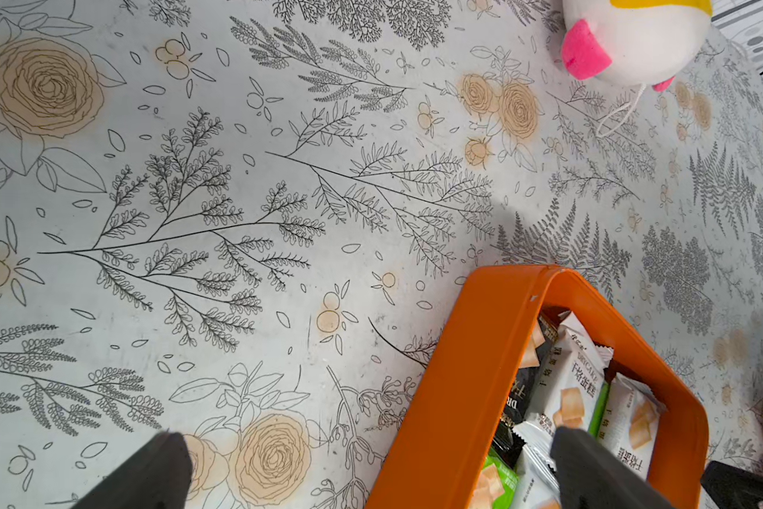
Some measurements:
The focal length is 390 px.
the white packet located at [629, 427] z distance from camera (mm):
259
sideways alignment to the white packet located at [629, 427] (mm; use signs: + is right):
175
